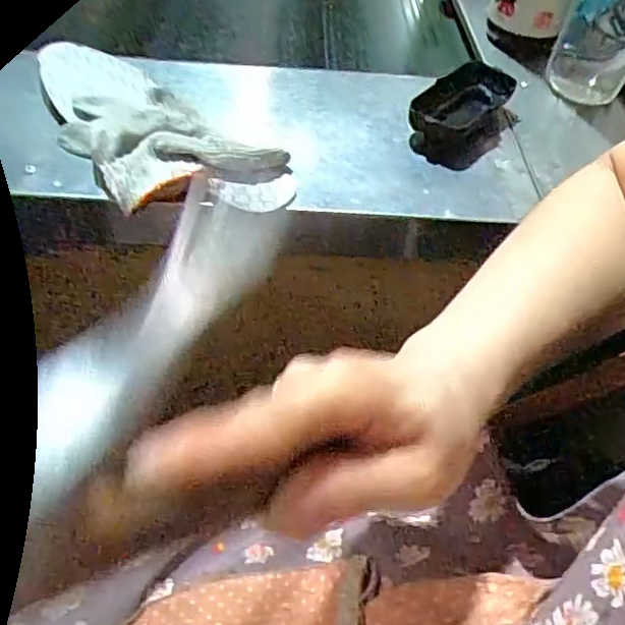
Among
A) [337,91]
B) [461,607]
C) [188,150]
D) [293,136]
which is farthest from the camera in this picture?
[337,91]

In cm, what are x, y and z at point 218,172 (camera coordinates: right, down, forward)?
(-6.8, -10.1, 43.4)

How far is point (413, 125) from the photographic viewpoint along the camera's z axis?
1.585 ft

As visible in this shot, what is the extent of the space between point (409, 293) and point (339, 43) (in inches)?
29.10

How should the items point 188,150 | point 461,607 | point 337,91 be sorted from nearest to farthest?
point 461,607 < point 188,150 < point 337,91

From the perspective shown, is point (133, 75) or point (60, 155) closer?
point (60, 155)

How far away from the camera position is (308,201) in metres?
0.436

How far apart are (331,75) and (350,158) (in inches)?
4.54

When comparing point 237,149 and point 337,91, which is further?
point 337,91

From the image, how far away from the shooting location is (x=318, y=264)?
18.41 inches

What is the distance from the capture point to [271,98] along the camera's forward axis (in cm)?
51.8

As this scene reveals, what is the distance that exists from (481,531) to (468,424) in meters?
0.108

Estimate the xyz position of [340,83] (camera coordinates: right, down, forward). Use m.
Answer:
(0.025, -0.207, 0.547)

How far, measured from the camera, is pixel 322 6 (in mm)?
1012

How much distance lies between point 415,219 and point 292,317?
0.423ft

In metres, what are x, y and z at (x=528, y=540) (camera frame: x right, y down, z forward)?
(0.104, 0.110, 0.291)

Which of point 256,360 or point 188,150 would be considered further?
point 256,360

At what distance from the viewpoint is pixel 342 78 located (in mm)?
550

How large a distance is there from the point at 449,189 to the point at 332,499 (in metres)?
0.333

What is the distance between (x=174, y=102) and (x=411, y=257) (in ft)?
0.740

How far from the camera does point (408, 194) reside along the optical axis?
45.3 centimetres

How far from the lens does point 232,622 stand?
0.285 meters

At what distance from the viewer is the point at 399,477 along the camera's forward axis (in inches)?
7.94
